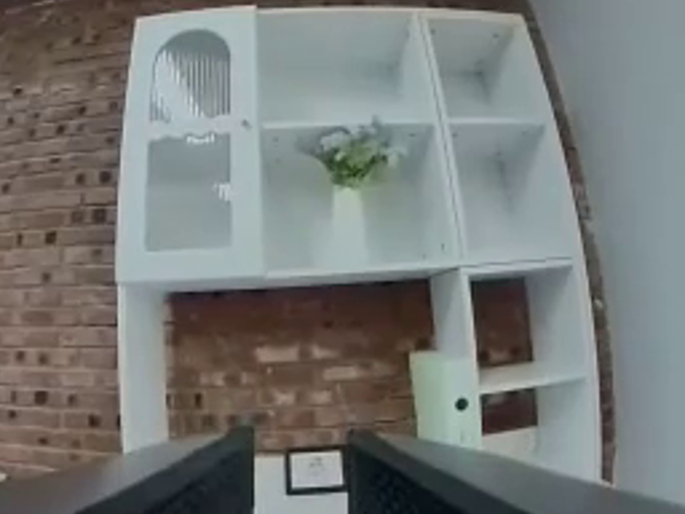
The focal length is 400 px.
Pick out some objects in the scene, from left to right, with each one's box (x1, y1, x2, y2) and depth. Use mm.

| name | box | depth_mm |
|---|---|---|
| white shelf cabinet | [115, 8, 599, 479] | 832 |
| small white framed card | [286, 450, 348, 495] | 925 |
| green plant | [310, 120, 404, 190] | 842 |
| white vase | [326, 185, 369, 268] | 880 |

